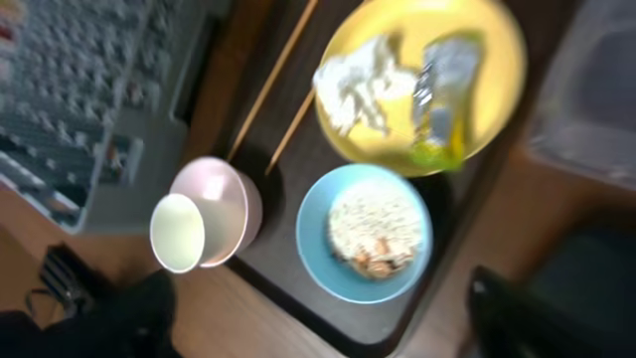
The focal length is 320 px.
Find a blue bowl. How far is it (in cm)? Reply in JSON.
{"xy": [354, 288], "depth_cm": 30.1}
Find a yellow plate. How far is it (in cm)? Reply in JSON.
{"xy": [413, 20], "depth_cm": 31.3}
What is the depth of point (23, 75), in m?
0.618
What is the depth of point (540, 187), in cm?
26.4
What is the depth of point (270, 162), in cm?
37.8
